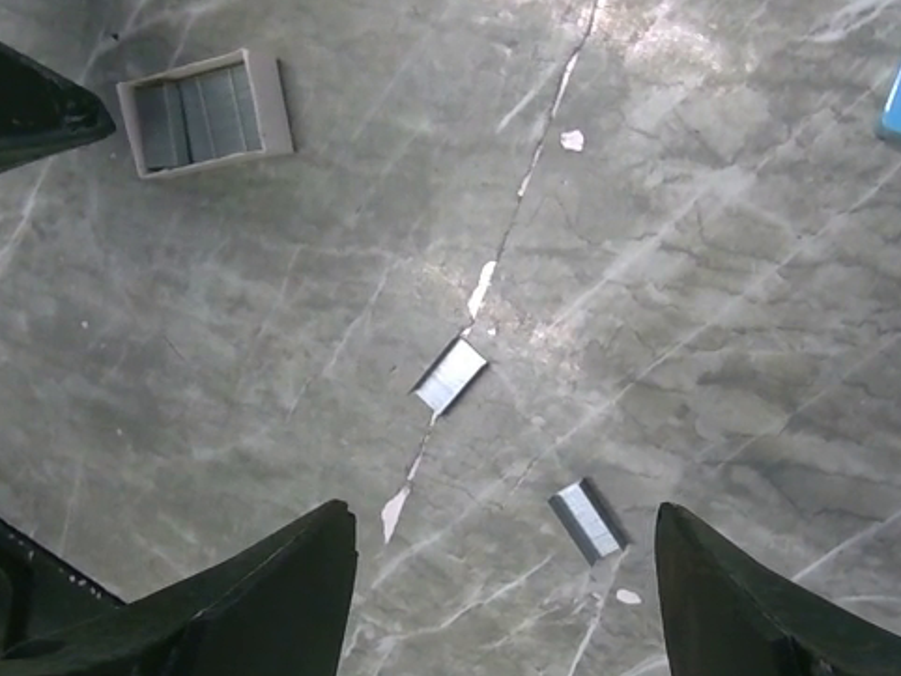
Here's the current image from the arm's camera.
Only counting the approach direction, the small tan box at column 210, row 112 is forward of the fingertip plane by 15.3 cm.
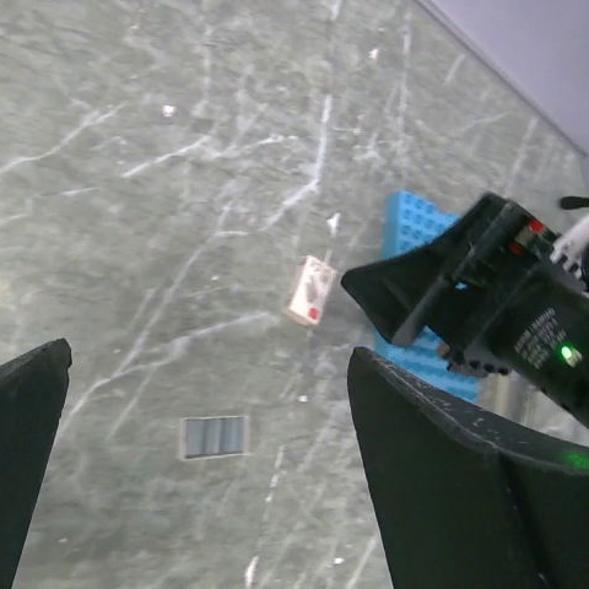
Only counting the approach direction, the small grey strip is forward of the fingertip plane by 6.9 cm.
